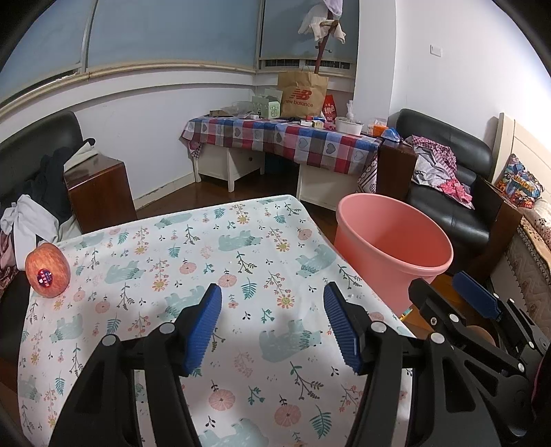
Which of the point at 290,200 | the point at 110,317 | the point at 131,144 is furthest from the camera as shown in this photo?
the point at 131,144

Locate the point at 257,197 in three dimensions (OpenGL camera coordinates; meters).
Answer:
(-0.116, 0.250, -1.465)

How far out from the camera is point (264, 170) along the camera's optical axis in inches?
71.04

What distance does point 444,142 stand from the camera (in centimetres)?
95.1

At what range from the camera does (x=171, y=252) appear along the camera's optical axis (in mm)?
281

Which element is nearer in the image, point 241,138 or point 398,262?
point 398,262

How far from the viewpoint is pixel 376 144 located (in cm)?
88.0

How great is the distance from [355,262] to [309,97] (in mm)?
1326

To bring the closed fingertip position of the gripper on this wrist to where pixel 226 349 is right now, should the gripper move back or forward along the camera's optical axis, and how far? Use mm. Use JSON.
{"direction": "forward", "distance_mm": 51}

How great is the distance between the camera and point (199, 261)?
0.900 ft

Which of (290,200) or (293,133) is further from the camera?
(293,133)

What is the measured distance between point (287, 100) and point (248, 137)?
1.369ft

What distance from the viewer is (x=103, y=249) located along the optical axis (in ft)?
0.85

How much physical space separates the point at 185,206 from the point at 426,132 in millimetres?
1684

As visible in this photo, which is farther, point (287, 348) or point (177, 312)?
point (177, 312)

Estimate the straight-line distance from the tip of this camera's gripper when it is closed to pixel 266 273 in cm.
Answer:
13.8

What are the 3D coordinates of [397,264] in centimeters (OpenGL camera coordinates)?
(15.3, -3.9, -22.9)

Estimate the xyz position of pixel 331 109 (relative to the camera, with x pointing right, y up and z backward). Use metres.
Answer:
(0.458, 0.996, -1.443)

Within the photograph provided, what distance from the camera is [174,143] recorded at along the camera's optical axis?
1.33 metres

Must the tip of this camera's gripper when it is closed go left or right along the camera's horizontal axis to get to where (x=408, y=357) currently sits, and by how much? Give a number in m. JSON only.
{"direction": "right", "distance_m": 0.054}

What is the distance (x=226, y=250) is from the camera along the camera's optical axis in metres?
0.30

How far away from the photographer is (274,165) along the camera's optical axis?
1.77 meters

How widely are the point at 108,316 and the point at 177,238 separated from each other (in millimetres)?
162

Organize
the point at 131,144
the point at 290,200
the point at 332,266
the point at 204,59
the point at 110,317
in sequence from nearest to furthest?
the point at 110,317
the point at 332,266
the point at 290,200
the point at 131,144
the point at 204,59

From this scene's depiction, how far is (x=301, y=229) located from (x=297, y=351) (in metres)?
0.20

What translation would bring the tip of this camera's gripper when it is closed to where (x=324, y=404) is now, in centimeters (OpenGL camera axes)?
(4.4, -11.5, -0.6)

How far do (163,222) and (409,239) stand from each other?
47.5cm
